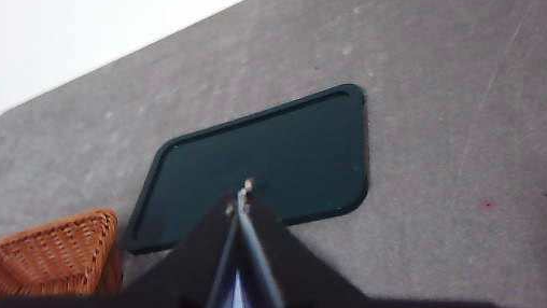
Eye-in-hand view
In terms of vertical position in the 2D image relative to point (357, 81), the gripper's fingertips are further down.
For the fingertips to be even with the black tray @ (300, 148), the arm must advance 31.6 centimeters.
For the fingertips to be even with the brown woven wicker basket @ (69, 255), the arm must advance 30.6 centimeters.
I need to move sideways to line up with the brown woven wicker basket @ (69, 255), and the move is 17.7 centimeters left.
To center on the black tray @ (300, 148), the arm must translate right.
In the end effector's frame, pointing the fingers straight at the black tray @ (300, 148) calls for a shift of 6.2 centimeters right and 13.6 centimeters down.
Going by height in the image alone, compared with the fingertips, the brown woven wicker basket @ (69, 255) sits lower.
